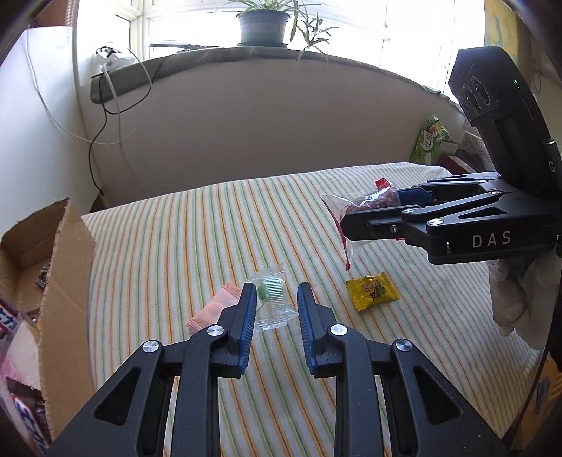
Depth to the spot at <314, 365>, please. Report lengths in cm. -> It's roughly 6.8 centimeters from the lens.
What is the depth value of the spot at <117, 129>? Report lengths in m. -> About 0.379 meters.
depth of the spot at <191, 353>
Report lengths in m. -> The depth is 0.065 meters.
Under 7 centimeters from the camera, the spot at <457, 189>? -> no
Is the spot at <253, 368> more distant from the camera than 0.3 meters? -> no
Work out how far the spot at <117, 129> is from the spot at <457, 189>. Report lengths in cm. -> Straight line: 63.0 centimeters.
